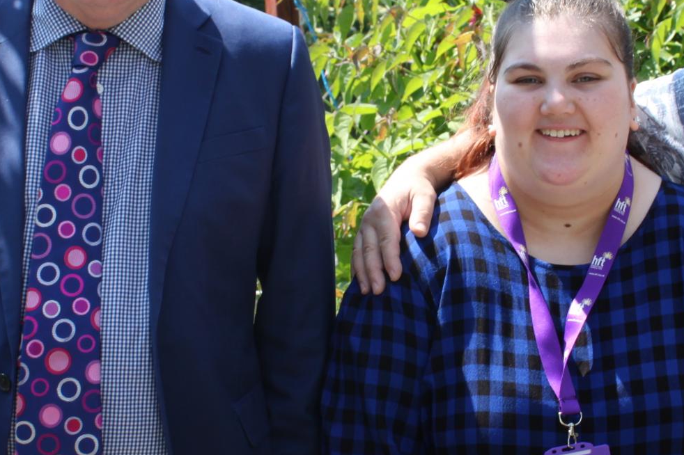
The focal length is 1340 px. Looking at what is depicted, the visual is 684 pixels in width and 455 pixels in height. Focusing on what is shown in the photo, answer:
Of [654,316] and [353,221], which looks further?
[353,221]

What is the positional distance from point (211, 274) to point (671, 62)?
4.74ft

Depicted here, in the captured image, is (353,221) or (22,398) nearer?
(22,398)

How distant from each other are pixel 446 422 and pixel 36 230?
2.07 ft

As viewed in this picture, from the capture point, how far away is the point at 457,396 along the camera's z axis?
6.17 feet

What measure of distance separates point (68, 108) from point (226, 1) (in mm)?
313

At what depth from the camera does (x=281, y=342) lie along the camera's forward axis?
1980 mm

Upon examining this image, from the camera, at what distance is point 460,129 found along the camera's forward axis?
8.28 feet

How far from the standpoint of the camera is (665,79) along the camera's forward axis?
90.3 inches

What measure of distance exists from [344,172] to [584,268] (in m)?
1.18

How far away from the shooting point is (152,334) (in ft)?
6.05

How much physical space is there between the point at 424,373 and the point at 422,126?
1192 millimetres

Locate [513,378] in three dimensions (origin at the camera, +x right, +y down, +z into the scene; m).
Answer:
(0.24, 0.21, 1.87)

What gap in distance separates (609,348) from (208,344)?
56 centimetres

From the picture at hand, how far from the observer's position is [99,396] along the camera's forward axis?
185cm

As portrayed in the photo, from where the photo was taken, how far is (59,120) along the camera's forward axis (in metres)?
1.92

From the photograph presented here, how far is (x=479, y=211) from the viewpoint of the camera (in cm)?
198

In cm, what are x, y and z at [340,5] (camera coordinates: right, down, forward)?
(0, -56, 339)

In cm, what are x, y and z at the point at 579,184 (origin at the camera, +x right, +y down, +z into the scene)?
(34, -6, 189)

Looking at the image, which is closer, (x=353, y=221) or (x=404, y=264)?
(x=404, y=264)

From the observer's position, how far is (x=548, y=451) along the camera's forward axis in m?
1.84
